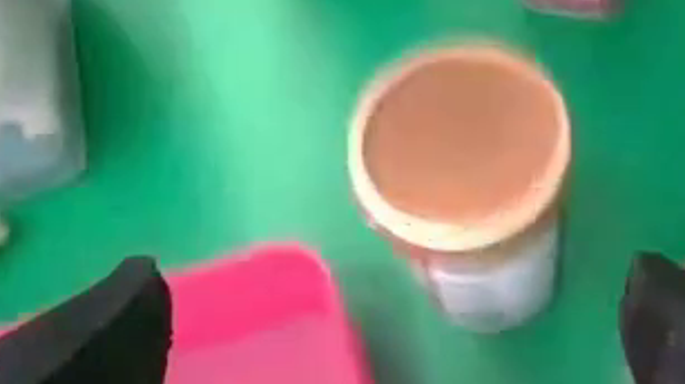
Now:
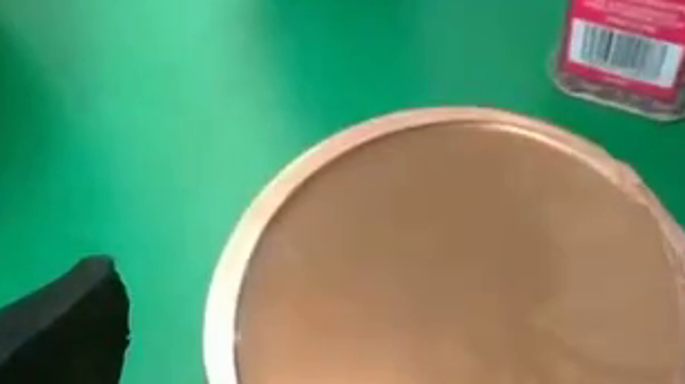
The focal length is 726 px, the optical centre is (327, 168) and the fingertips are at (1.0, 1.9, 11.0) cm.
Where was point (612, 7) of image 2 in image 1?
out of view
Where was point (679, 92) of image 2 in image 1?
[604, 1]
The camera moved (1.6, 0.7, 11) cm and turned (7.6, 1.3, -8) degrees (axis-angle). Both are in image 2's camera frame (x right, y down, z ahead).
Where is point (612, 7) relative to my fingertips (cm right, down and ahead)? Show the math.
Match in image 1: out of view, so can't triangulate
Estimated depth ≈ 19.7 cm
Right of the camera = (x - centre x) · depth / focal length = (612 - 327) · 19.7 / 726 = 7.7 cm
Down from the camera = (y - centre y) · depth / focal length = (7 - 168) · 19.7 / 726 = -4.4 cm
Offset = (right, down, depth) - fingertips = (7.7, -4.4, 19.7) - (1.0, 1.9, 11.0) = (6.7, -6.3, 8.7) cm
Is that point where the fingertips would close? no
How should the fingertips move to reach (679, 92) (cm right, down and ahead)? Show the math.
Match in image 1: (604, 1)
Lens distortion: small
With the camera's turn undone = (604, 1) rotated by (-7.6, -1.3, 8) degrees = (594, 138)
Shift in x = 594 - 679 = -85 px
Pixels from centre = 594 - 327 = 267 px
Depth = (focal length · move right - pixels from centre · move ahead) / shift = (726 · 1.6 - 267 · 11) / (-85) = (1161.6 - 2937) / (-85) = -1775.4 / (-85) = 20.9 cm
Right of the camera = (x - centre x) · depth / focal length = (679 - 327) · 20.9 / 726 = 10.1 cm
Down from the camera = (y - centre y) · depth / focal length = (92 - 168) · 20.9 / 726 = -2.2 cm
Offset = (right, down, depth) - fingertips = (10.1, -2.2, 20.9) - (1.0, 1.9, 11.0) = (9.1, -4.1, 9.9) cm
Is that point where the fingertips would close? no
